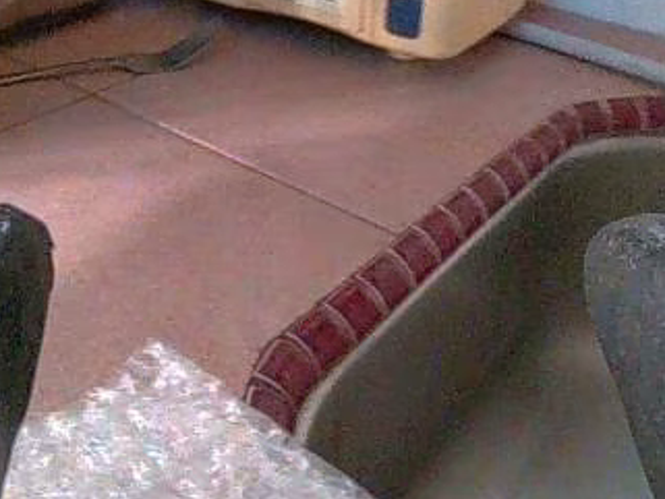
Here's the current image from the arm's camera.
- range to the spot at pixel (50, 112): 38.1cm
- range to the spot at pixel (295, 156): 36.1cm
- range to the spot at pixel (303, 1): 41.3cm
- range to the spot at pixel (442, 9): 38.3cm
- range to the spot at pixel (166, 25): 46.2cm
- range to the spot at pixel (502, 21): 42.8cm
